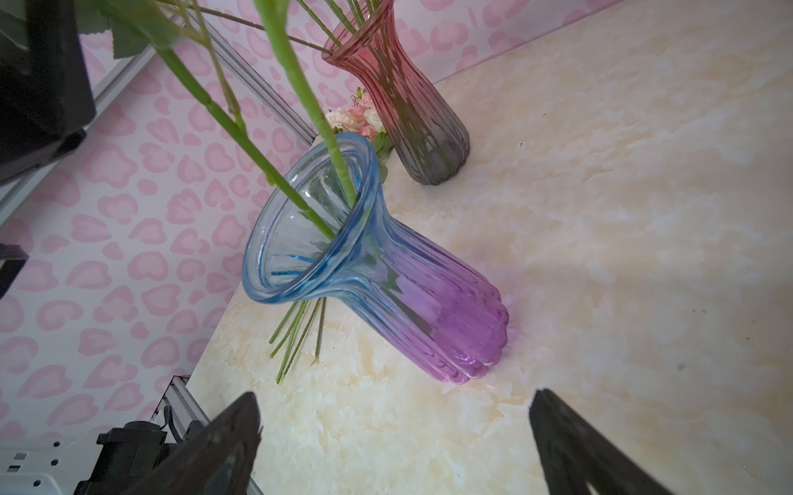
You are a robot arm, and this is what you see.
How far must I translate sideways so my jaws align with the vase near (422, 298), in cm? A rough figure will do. right: 2 centimetres
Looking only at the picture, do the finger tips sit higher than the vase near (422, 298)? no
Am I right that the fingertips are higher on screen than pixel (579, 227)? no
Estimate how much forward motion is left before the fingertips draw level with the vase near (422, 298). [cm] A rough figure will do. ~9 centimetres
